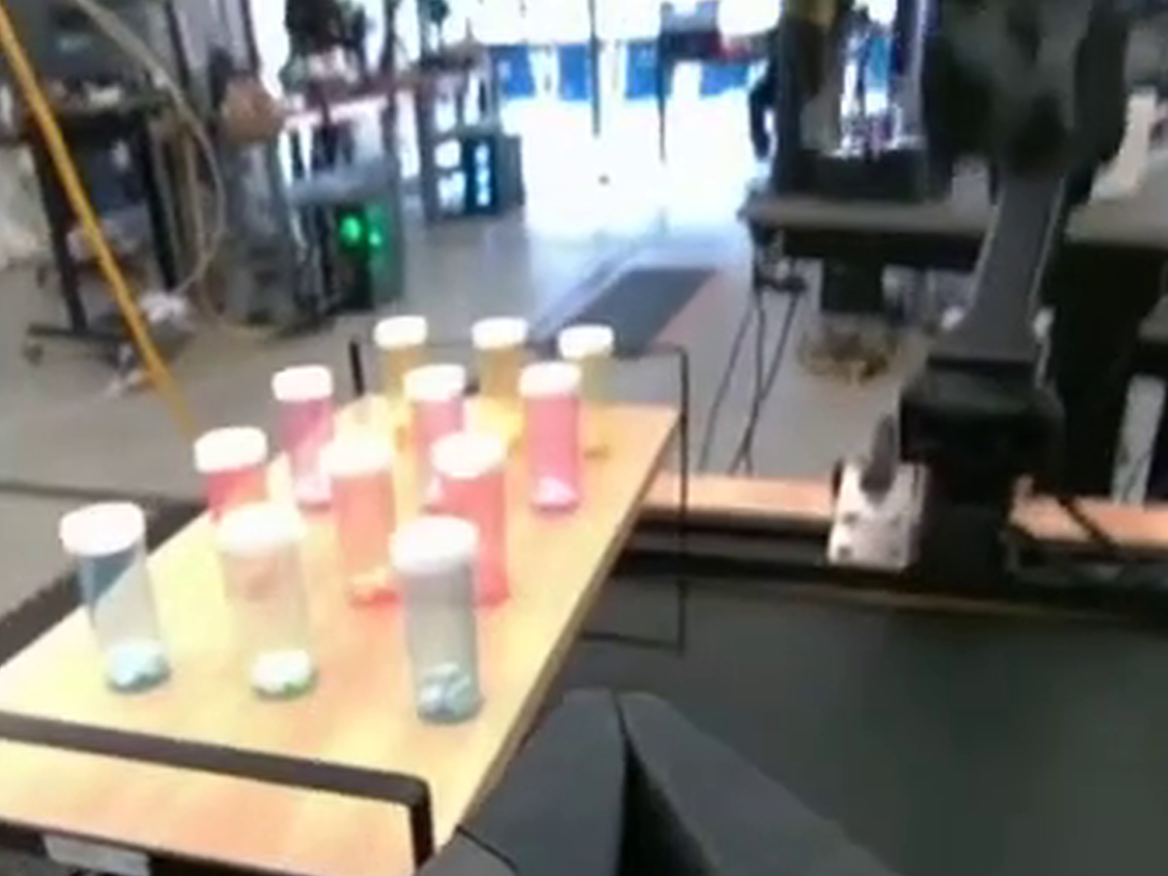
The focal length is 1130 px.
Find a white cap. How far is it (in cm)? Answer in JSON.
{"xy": [102, 530], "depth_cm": 37.5}
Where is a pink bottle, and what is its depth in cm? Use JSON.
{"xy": [550, 380], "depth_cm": 50.0}
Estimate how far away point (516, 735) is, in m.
0.368
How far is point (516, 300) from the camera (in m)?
4.638
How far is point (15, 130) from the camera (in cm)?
446.2
